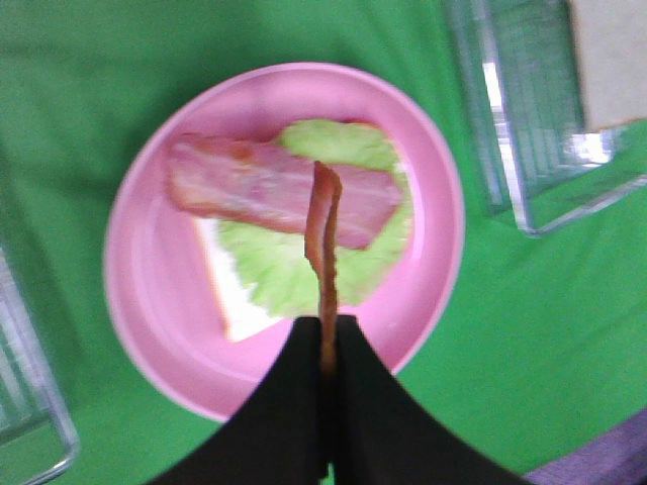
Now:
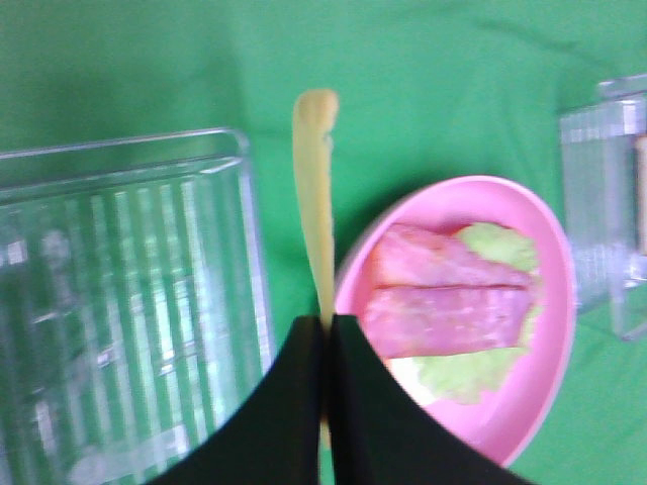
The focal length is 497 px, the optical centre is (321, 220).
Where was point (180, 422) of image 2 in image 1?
out of view
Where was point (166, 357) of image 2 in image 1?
out of view
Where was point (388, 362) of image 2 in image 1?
[212, 286]
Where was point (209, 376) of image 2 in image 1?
[3, 317]
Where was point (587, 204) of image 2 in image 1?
[496, 79]
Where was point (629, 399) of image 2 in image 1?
[589, 299]
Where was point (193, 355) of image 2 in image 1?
out of view
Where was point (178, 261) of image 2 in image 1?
out of view
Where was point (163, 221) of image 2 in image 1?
out of view
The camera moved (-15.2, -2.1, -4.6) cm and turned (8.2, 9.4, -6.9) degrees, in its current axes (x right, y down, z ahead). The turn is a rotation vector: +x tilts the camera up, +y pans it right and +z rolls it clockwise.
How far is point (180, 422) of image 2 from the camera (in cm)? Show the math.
Match in image 1: out of view, so can't triangulate
Depth by eye ≈ 26.2 cm
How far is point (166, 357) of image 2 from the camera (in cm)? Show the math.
Match in image 1: out of view, so can't triangulate
Depth by eye ≈ 25.7 cm
